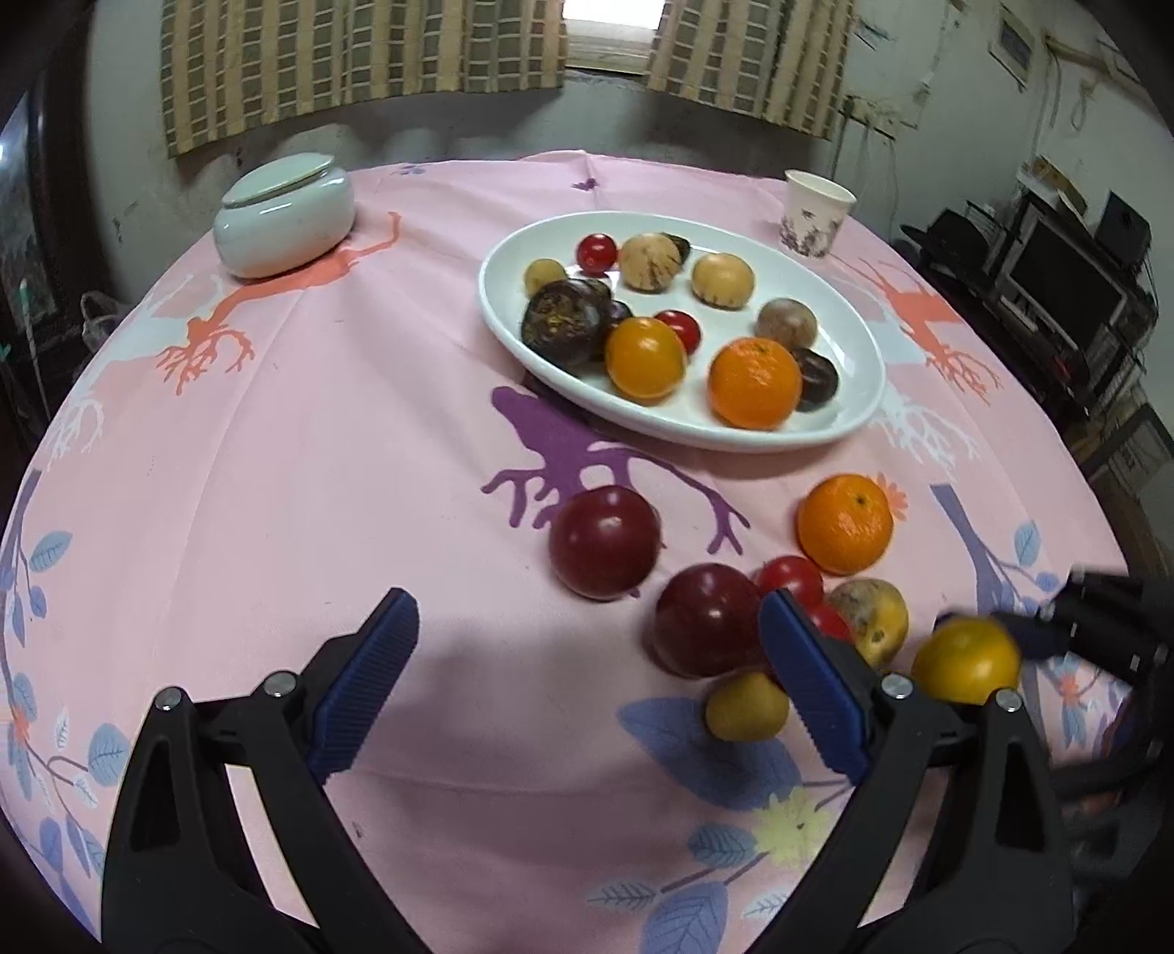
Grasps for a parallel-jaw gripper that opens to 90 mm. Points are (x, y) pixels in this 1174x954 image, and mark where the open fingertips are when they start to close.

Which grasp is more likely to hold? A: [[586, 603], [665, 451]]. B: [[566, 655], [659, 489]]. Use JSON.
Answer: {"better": "B", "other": "blocked"}

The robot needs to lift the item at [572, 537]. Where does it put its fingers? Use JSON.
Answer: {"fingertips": [[520, 533], [679, 580]]}

